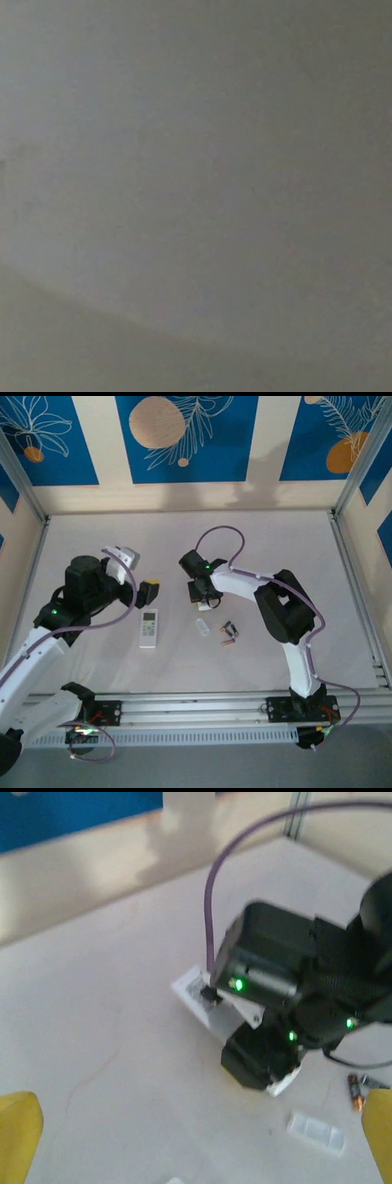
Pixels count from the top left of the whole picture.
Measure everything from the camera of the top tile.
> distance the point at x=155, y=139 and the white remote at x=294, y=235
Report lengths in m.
0.011 m
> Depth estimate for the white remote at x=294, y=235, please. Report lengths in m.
0.047 m
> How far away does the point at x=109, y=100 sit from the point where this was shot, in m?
0.048 m
